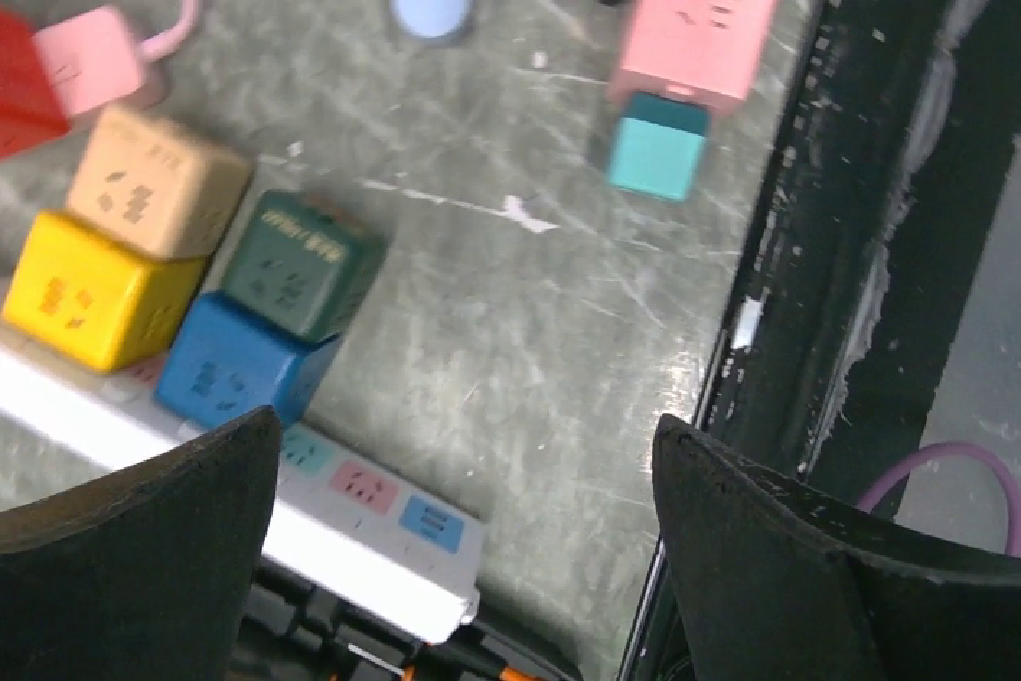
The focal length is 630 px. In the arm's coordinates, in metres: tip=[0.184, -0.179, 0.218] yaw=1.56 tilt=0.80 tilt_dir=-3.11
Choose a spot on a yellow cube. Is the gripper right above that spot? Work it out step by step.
Yellow cube: pixel (95, 299)
Where the gripper would land: (498, 348)
Error right in the image ≈ -0.190 m
Error up in the image ≈ 0.027 m
Image right, in the arm's axes = (cos(yaw), sin(yaw)) = (cos(1.56), sin(1.56)) = (0.011, 1.000)
Image up, in the arm's axes = (-sin(yaw), cos(yaw)) = (-1.000, 0.011)
Move = error right * image right + error up * image up = -0.190 * (0.011, 1.000) + 0.027 * (-1.000, 0.011) = (-0.029, -0.190) m
Goal = tip + move = (0.184, -0.179) + (-0.029, -0.190) = (0.155, -0.369) m
Distance to move = sqrt((-0.029)^2 + (-0.190)^2) = 0.192 m
Lined up (within 0.02 m)? 0.192 >= 0.02, so no
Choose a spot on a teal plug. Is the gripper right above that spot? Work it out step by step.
Teal plug: pixel (661, 130)
Where the gripper would land: (498, 348)
Error right in the image ≈ 0.079 m
Error up in the image ≈ 0.111 m
Image right, in the arm's axes = (cos(yaw), sin(yaw)) = (cos(1.56), sin(1.56)) = (0.011, 1.000)
Image up, in the arm's axes = (-sin(yaw), cos(yaw)) = (-1.000, 0.011)
Move = error right * image right + error up * image up = 0.079 * (0.011, 1.000) + 0.111 * (-1.000, 0.011) = (-0.110, 0.080) m
Goal = tip + move = (0.184, -0.179) + (-0.110, 0.080) = (0.074, -0.099) m
Distance to move = sqrt((-0.110)^2 + 0.080^2) = 0.136 m
Lined up (within 0.02 m)? 0.136 >= 0.02, so no
